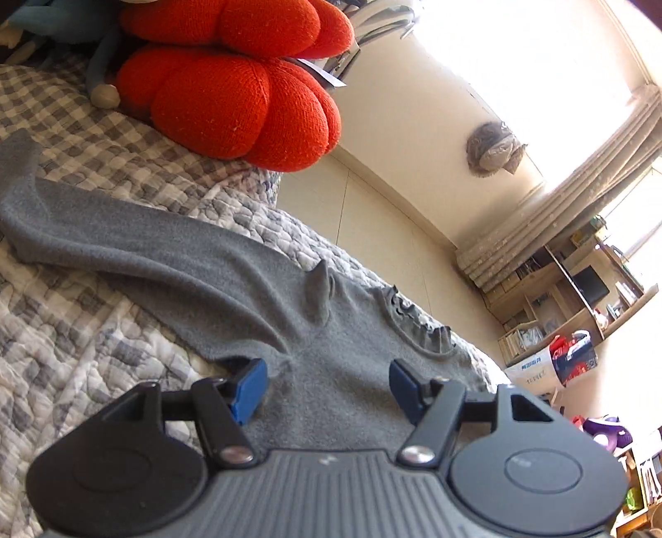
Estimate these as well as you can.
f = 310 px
Is it pixel x=566, y=231 or pixel x=209, y=391 that's closer to the camera?
(a) pixel x=209, y=391
(b) pixel x=566, y=231
Answer:
a
Which sits in front relative to the camera, pixel x=450, y=123 or pixel x=504, y=272?
(a) pixel x=504, y=272
(b) pixel x=450, y=123
Answer:
b
What's the camera's distance to pixel x=507, y=247?
(a) 0.65m
(b) 0.37m
(c) 1.99m
(d) 1.14m
Answer:
c
What is the Euclidean distance between pixel x=456, y=119 and pixel x=209, y=391?
(a) 4.45m
(b) 1.14m
(c) 2.25m
Answer:
c
